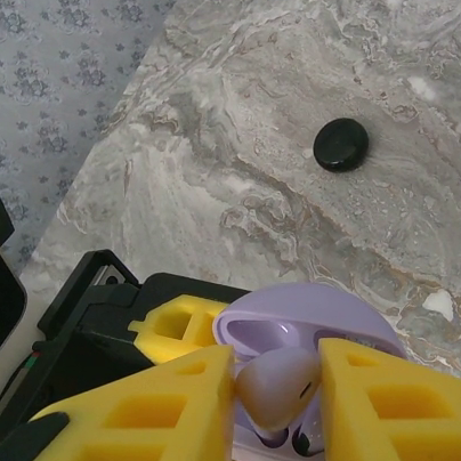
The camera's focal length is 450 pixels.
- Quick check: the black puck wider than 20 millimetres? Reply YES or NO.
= YES
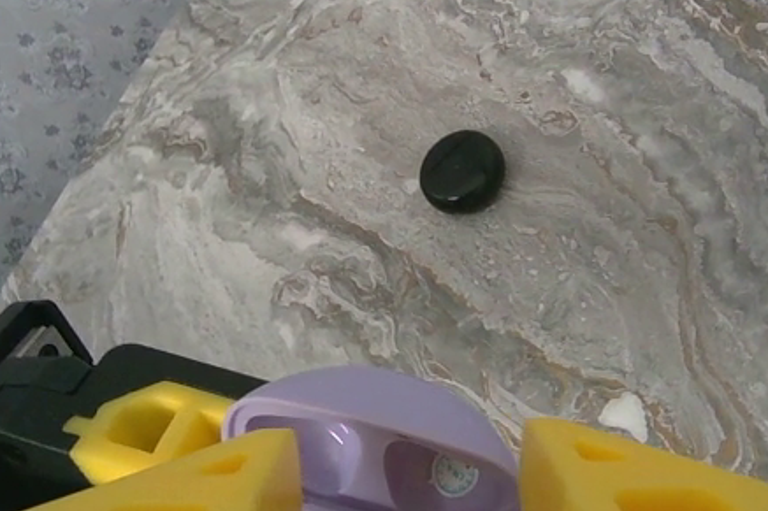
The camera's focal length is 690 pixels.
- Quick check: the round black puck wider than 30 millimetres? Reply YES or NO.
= YES
